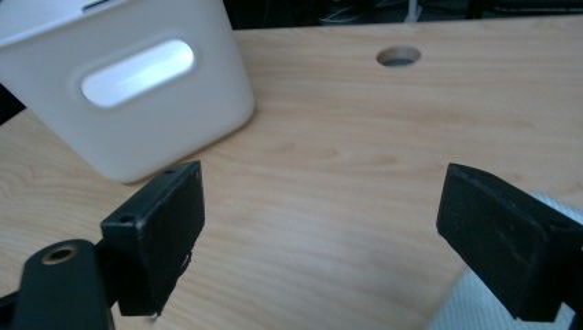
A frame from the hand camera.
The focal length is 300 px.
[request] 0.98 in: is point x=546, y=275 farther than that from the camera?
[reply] yes
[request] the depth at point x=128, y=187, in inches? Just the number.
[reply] 11.5
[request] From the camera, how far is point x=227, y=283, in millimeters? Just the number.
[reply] 202
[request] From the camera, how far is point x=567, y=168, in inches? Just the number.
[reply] 8.1
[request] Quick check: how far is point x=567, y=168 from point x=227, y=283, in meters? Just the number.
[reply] 0.247
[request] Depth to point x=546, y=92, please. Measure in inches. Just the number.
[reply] 10.2
